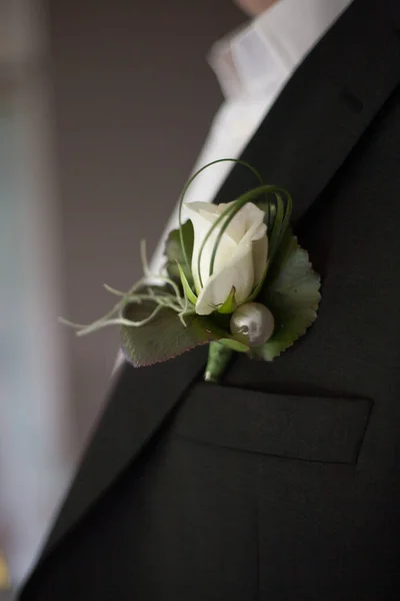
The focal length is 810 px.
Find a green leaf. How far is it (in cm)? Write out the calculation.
Pixel: (289, 297)
Edge pixels: (277, 356), (296, 238)
Apparent size = √((296 - 277)² + (356 - 238)²) = 120 px
Actual size ≈ 5.5 cm
Depth = focal length × actual size / apparent size = 810 × 5.5 / 120 = 37.1 cm
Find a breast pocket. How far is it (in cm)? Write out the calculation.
Pixel: (275, 423)
Edge pixels: (179, 413), (363, 433)
Apparent size = √((363 - 179)² + (433 - 413)²) = 185 px
Actual size ≈ 8.8 cm
Depth = focal length × actual size / apparent size = 810 × 8.8 / 185 = 38.5 cm
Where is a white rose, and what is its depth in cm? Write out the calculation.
Pixel: (228, 254)
Edge pixels: (220, 306), (231, 203)
Apparent size = √((231 - 220)² + (306 - 203)²) = 104 px
Actual size ≈ 4.6 cm
Depth = focal length × actual size / apparent size = 810 × 4.6 / 104 = 35.8 cm
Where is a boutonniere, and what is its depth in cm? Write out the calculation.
Pixel: (221, 285)
Edge pixels: (79, 334), (295, 239)
Apparent size = √((295 - 79)² + (334 - 239)²) = 236 px
Actual size ≈ 10.9 cm
Depth = focal length × actual size / apparent size = 810 × 10.9 / 236 = 37.4 cm
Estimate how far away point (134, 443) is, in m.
0.416
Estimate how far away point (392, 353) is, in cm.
36.0
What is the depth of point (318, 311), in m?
0.379
